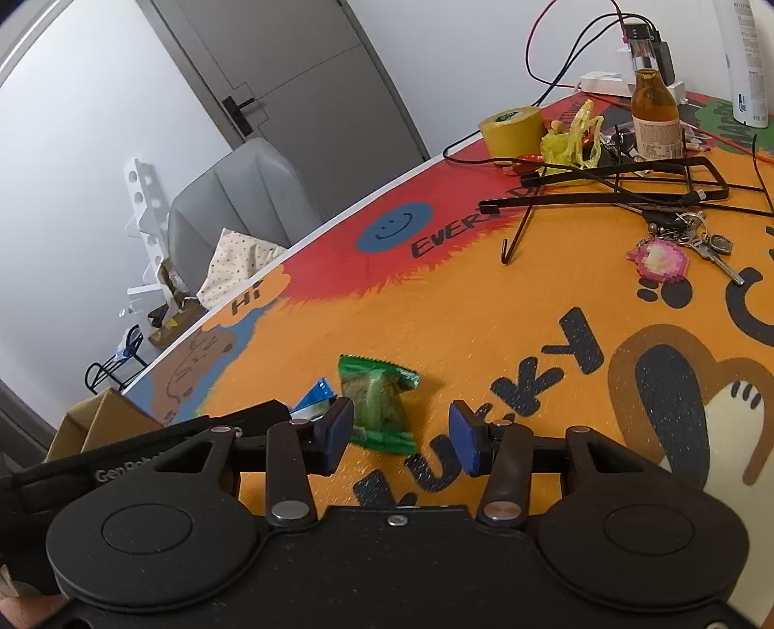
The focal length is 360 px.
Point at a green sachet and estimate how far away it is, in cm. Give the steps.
Location: (372, 383)
Endpoints: (376, 450), (379, 360)
Apparent size = √((379 − 376)² + (450 − 360)²) = 90 px
Actual size ≈ 5.4 cm
Depth = focal length × actual size / apparent size = 360 × 5.4 / 90 = 21.6 cm
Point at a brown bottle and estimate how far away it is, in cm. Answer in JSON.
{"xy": [654, 108], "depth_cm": 23.0}
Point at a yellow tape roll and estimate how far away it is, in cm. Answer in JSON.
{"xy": [514, 132], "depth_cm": 36.2}
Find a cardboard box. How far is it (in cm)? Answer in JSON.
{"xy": [106, 418], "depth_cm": 21.3}
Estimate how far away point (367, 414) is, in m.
0.199
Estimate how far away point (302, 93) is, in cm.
154.9
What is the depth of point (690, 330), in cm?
16.2
